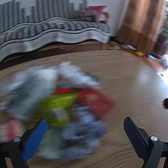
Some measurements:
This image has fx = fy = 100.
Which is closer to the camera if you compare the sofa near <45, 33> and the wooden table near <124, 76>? the wooden table
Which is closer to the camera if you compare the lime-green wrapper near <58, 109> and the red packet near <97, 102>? the lime-green wrapper
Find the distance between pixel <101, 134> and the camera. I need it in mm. 174 mm
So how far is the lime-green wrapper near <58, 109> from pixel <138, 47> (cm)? 210.6 cm
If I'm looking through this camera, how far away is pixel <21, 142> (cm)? 5.9 cm
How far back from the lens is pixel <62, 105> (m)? 0.198 m
